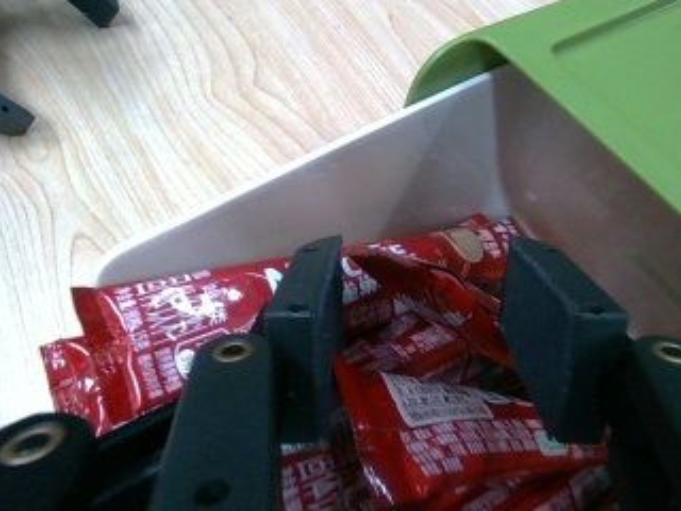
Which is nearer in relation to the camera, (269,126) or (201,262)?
(201,262)

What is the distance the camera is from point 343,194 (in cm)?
12.0

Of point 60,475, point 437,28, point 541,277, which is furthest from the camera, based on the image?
point 437,28

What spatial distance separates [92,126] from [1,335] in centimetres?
11.8

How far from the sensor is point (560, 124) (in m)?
0.126

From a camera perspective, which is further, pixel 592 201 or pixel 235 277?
pixel 592 201

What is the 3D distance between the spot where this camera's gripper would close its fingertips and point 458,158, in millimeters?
48

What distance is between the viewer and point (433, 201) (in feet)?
0.488

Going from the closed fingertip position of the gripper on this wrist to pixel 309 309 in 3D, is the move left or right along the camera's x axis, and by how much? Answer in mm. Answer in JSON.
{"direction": "left", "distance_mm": 23}

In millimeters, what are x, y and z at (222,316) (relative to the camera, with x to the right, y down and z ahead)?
(-24, 13, 98)

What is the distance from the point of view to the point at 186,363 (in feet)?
0.304

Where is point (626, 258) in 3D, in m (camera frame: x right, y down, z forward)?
(0.087, 0.001, 0.133)

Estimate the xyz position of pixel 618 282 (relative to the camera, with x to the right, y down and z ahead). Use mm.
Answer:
(89, 9, 141)

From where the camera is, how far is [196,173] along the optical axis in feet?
0.808

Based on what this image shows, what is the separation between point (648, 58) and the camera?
0.108 meters

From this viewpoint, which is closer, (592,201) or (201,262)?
(201,262)

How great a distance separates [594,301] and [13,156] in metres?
0.280

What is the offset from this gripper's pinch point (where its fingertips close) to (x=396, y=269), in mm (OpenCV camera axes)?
(-4, -3, 1)

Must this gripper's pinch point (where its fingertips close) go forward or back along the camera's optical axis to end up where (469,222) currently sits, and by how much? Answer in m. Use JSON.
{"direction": "forward", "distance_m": 0.058}

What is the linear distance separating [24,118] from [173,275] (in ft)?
0.634

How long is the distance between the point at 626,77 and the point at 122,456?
0.126 meters

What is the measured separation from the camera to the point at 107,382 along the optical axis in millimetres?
94

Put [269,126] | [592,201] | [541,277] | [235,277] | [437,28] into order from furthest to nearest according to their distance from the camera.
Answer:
[437,28]
[269,126]
[592,201]
[235,277]
[541,277]

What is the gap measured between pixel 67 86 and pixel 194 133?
83 mm

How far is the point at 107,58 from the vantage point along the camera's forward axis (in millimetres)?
287

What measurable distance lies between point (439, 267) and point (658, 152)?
5.9 cm

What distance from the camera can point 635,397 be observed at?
0.059 meters
